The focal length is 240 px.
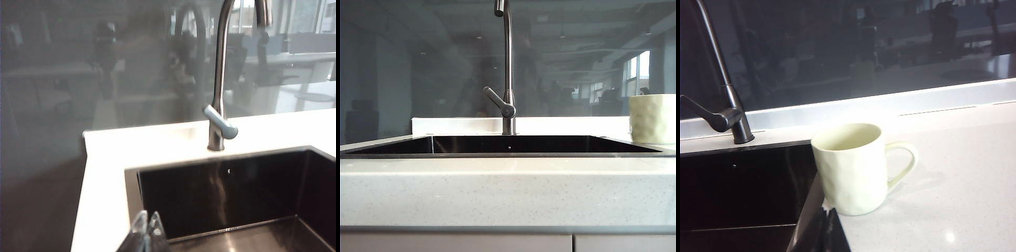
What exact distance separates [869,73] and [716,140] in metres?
0.434

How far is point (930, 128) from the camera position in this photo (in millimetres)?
502

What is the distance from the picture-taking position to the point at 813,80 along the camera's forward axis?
2.016ft

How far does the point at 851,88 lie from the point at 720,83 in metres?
0.309

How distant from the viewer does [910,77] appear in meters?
0.596

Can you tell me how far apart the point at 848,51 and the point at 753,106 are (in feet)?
0.968

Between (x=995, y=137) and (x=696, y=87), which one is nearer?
(x=995, y=137)

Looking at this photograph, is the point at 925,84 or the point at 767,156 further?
the point at 925,84

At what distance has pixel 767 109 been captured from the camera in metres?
0.642

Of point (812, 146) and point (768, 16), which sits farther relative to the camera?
point (768, 16)

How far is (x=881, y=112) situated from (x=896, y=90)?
0.066 metres

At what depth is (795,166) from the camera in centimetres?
43.8

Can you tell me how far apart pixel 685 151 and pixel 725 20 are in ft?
1.077

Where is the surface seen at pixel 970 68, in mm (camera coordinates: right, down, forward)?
(290, -136, 580)

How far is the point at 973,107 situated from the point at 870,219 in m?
0.439

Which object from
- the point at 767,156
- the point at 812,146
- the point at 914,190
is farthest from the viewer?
the point at 767,156

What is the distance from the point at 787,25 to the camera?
571 millimetres

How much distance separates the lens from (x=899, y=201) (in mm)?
301

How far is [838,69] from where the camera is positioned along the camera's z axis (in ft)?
1.973

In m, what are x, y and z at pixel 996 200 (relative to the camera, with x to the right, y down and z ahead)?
(0.170, 0.088, 0.279)

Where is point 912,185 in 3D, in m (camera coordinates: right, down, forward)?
(0.084, 0.082, 0.328)

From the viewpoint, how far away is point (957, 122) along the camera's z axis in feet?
1.683

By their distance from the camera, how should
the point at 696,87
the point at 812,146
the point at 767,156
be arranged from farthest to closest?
1. the point at 696,87
2. the point at 767,156
3. the point at 812,146
